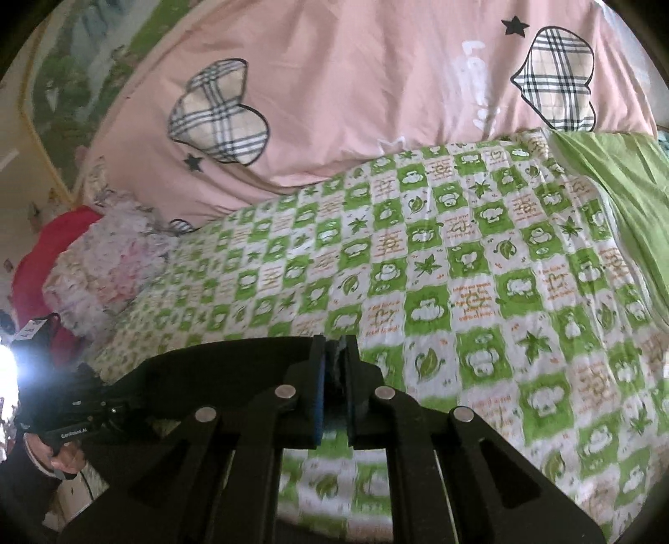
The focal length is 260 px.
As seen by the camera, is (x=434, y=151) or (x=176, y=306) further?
(x=176, y=306)

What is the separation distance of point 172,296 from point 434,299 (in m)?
0.447

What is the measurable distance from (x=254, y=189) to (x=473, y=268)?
38.0cm

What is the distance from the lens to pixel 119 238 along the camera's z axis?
0.479m

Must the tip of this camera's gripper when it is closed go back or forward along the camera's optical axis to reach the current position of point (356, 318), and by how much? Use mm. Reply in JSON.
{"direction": "forward", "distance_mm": 106}

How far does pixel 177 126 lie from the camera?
0.326m

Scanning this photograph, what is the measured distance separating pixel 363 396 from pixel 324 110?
1.191 feet

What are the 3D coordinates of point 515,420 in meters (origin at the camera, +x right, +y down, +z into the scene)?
(0.121, 0.095, 0.117)

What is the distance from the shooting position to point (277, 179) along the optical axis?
38.4 cm

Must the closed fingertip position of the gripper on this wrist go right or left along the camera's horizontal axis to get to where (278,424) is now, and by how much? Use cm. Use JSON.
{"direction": "left", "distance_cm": 1.7}

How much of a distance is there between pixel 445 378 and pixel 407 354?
0.038 meters

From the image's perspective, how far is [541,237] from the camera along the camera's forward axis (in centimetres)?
18.4

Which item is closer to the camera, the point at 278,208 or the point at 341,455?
the point at 341,455

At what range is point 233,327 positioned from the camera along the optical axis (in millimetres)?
322

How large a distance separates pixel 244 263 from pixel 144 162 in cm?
34.5

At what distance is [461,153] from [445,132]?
4.7cm

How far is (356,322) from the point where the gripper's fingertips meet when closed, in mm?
106

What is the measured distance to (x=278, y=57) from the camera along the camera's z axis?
0.266 m

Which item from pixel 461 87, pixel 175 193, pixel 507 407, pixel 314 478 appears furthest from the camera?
pixel 175 193

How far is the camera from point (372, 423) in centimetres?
6.9

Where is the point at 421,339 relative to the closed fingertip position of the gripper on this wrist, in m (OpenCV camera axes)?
(0.070, 0.014, 0.063)

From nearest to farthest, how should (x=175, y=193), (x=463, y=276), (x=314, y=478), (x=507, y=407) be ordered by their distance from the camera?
(x=507, y=407) < (x=314, y=478) < (x=463, y=276) < (x=175, y=193)

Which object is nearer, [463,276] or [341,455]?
[341,455]

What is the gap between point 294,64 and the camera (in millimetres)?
272

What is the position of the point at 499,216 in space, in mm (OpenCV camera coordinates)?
(175, -62, 224)

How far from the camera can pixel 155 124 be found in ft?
1.088

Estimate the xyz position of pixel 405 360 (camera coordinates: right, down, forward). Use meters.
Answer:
(0.058, 0.066, 0.188)
